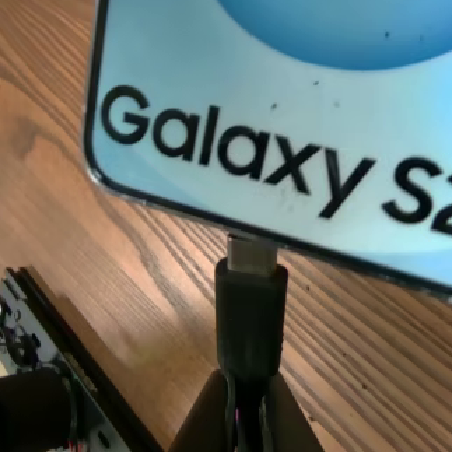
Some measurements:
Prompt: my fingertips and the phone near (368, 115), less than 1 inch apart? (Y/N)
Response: N.

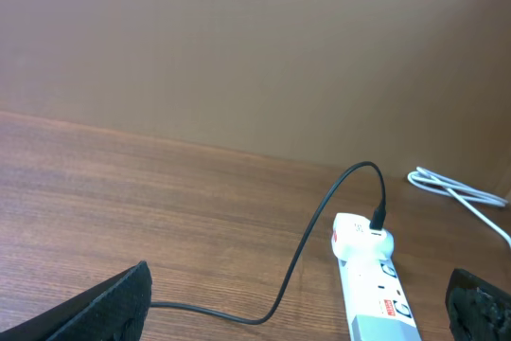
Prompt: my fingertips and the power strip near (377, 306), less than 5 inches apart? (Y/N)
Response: N.

